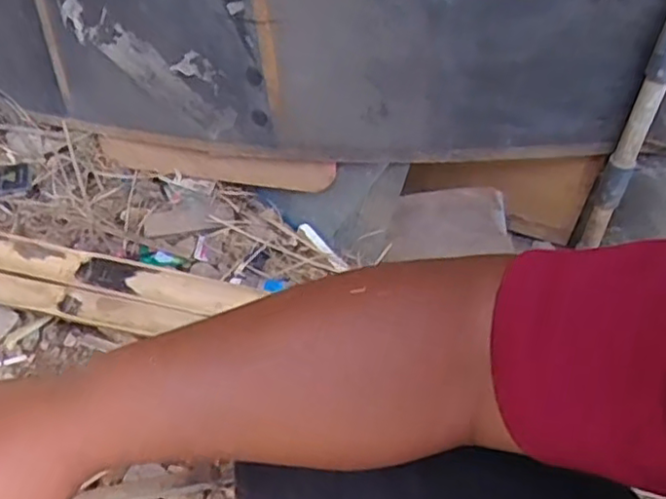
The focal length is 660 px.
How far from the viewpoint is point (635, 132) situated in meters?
0.914

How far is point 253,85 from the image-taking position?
928 mm

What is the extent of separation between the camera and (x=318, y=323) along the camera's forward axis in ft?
1.073

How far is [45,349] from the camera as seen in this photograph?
939mm

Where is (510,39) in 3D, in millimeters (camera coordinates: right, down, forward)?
(226, -267, 836)

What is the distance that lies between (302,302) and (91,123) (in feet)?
3.062

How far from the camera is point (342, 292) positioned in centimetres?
33.7

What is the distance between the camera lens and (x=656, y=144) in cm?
93.9

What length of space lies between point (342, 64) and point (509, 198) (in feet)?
1.105

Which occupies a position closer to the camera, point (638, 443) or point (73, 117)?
point (638, 443)

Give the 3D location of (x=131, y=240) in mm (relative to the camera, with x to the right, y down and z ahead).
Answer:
(-315, -14, 1031)

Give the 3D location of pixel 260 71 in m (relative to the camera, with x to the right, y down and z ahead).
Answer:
(-0.100, -0.245, 0.908)

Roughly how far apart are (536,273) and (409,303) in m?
0.063

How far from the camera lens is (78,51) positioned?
1.067 metres

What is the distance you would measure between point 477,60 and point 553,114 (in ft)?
0.448

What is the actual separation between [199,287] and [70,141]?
1.400 feet

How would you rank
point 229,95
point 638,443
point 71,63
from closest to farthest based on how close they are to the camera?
1. point 638,443
2. point 229,95
3. point 71,63

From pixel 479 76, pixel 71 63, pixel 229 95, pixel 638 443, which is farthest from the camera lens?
pixel 71 63

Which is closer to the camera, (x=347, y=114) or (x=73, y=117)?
(x=347, y=114)

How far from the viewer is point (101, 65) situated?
105.1cm

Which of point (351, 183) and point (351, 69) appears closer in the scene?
point (351, 69)

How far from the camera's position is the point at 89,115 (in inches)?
44.75

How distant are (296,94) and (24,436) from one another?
0.687 m
